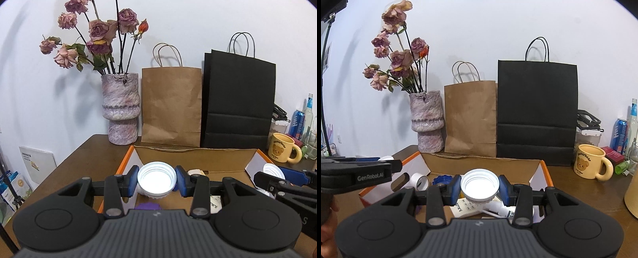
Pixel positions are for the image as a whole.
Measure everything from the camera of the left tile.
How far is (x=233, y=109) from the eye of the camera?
41.6 cm

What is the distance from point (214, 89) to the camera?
405mm

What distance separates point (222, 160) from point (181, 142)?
179 mm

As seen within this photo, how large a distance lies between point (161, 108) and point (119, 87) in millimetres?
155

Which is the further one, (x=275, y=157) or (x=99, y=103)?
(x=99, y=103)

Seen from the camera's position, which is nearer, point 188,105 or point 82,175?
point 82,175

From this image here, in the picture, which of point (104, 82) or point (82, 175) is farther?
point (104, 82)

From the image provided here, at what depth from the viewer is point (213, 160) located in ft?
1.123

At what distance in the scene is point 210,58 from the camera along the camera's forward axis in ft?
1.246

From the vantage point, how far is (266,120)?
407mm

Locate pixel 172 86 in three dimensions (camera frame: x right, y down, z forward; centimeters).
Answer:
(5.0, -14.8, 46.3)

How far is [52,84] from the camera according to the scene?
0.557 metres

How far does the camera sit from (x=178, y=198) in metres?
0.275

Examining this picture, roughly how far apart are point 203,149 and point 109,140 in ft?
1.111

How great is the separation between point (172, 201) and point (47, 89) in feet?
2.431

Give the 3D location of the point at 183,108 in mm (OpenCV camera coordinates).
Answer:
(85, -75, 472)

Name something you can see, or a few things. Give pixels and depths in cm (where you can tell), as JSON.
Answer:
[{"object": "open cardboard box", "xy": [196, 156], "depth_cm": 34.3}, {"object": "purple lid", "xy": [147, 206]}, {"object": "brown table", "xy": [95, 156], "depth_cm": 41.7}, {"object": "brown paper bag", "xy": [171, 105], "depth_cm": 47.7}, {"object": "black paper bag", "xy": [238, 99], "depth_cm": 40.4}, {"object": "white screw lid", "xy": [157, 181], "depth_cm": 13.4}]

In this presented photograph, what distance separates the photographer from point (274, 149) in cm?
38.5
